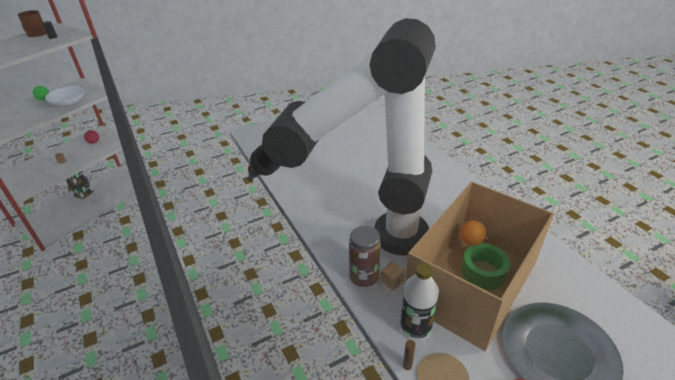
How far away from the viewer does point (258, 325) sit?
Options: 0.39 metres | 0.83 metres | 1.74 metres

1.74 metres

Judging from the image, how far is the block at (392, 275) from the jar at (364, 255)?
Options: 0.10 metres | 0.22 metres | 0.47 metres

0.10 metres

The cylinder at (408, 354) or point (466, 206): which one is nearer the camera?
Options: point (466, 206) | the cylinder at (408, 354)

the cylinder at (408, 354)

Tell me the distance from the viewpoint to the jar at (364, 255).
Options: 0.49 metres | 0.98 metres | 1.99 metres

0.98 metres

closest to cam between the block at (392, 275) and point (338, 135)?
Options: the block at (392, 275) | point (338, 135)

the block at (392, 275)

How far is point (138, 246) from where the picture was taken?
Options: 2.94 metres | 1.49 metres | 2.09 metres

2.09 metres

